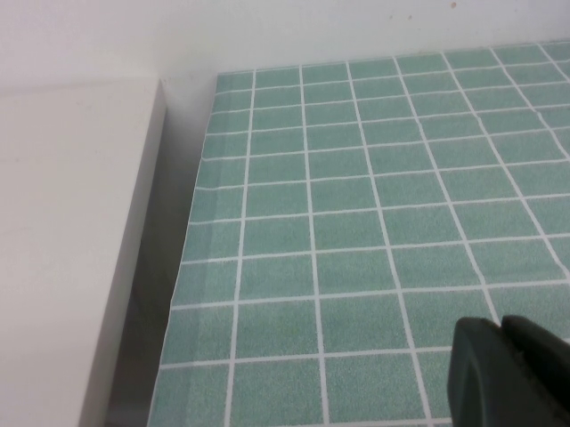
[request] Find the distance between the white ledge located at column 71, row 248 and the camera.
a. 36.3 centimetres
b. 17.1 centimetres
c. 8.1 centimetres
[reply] a
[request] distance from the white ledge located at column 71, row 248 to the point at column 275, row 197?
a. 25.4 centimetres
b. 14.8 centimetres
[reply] b
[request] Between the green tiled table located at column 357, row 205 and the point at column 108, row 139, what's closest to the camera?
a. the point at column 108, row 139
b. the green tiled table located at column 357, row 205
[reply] b
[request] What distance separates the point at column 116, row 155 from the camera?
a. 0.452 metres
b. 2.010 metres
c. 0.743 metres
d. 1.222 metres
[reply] a
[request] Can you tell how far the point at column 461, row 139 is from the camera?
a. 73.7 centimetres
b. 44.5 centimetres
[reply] b
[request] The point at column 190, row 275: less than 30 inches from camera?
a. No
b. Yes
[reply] b
